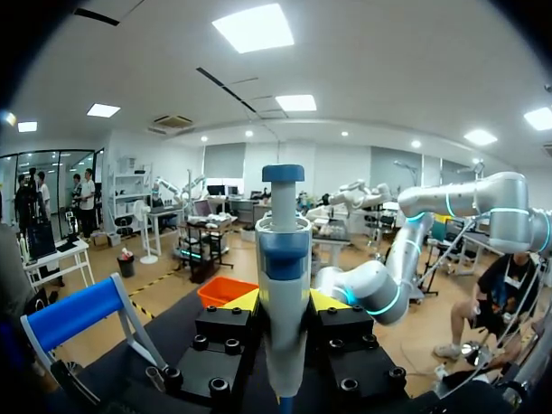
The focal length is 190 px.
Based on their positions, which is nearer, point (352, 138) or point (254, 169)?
point (352, 138)

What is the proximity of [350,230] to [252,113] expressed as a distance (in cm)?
389.1

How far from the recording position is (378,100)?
7.568 ft

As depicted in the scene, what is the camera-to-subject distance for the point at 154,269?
2.27 m

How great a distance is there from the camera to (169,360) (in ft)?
1.11

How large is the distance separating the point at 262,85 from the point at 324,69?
3.045ft

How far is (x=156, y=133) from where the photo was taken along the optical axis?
12.479 ft

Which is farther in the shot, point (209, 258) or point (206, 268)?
point (209, 258)

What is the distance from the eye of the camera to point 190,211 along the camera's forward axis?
9.399 feet

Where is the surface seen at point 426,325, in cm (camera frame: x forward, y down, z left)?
(120.6, 118.5, -153.3)

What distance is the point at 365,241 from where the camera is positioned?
4.34 m

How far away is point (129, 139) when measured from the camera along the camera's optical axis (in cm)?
346.8

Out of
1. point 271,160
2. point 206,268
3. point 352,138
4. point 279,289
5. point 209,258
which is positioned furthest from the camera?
point 271,160

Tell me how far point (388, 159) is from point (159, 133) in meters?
6.01

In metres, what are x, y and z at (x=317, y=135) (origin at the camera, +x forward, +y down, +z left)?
(4.441, -1.787, -1.009)

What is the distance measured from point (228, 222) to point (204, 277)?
801 mm

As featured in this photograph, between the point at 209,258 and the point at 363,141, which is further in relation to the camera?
the point at 363,141

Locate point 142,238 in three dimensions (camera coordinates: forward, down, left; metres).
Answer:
(2.923, 0.536, 2.506)

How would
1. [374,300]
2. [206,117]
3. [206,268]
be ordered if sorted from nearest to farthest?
[374,300]
[206,268]
[206,117]

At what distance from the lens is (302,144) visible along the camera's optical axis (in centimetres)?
514.8

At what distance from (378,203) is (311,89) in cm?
190.8

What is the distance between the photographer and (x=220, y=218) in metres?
2.33

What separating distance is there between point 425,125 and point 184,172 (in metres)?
6.35
